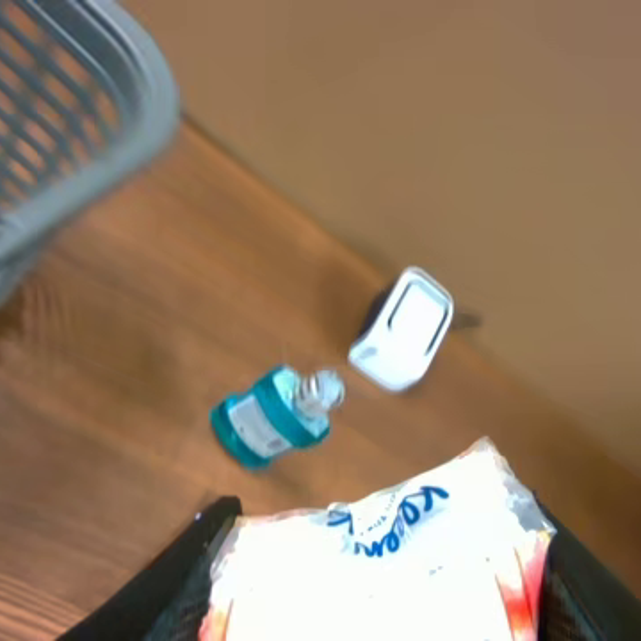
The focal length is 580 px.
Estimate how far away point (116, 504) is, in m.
0.490
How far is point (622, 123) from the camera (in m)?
0.580
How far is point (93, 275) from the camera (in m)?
0.555
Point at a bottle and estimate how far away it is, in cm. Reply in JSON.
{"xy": [269, 421], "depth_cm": 50.9}
